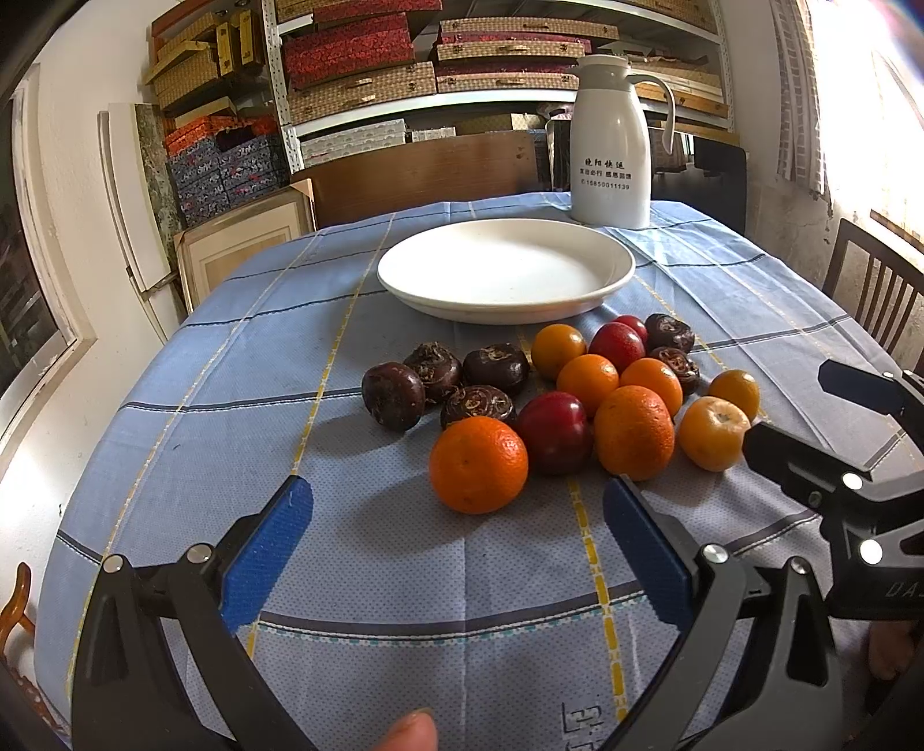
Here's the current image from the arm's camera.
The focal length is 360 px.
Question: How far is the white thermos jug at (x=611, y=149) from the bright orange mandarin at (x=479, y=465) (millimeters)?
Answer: 514 millimetres

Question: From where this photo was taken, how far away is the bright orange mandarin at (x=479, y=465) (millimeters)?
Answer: 145 millimetres

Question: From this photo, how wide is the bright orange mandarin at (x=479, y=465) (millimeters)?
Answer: 43 millimetres

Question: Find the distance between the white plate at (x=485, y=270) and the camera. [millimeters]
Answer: 371 millimetres

